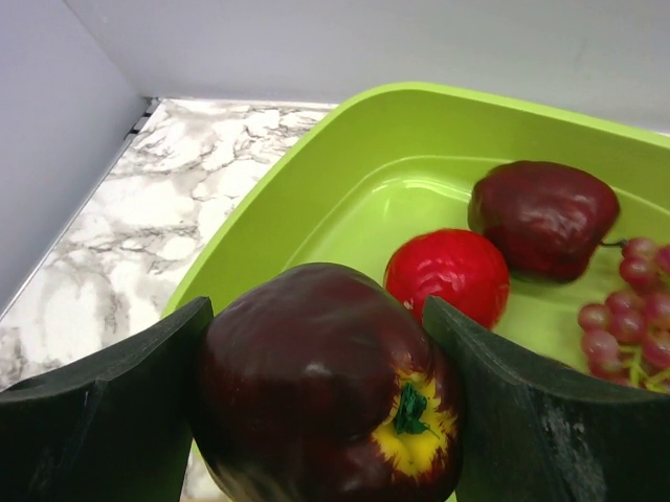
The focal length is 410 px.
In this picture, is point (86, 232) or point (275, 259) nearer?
point (275, 259)

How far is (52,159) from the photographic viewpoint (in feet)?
1.546

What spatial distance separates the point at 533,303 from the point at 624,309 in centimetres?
5.5

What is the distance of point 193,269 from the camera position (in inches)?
10.56

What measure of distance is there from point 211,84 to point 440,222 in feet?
1.097

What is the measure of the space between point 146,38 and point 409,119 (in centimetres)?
33.8

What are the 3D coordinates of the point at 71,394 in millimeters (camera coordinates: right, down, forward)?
(-44, 24, 68)

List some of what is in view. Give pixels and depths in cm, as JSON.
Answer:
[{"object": "dark red apple", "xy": [314, 366], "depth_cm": 8.5}, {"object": "lime-green tray", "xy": [304, 209], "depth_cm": 31.7}]

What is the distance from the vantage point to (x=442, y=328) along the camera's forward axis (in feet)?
0.401

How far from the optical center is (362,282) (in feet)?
0.370

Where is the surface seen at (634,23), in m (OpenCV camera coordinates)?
(0.196, -0.151, 0.268)

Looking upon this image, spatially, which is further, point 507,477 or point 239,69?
point 239,69

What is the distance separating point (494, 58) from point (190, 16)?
0.971 ft

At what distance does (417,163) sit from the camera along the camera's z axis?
13.39 inches

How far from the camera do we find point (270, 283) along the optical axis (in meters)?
0.117

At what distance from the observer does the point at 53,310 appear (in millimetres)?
392

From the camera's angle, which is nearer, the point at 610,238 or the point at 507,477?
the point at 507,477

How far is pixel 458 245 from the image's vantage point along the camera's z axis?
0.233 m
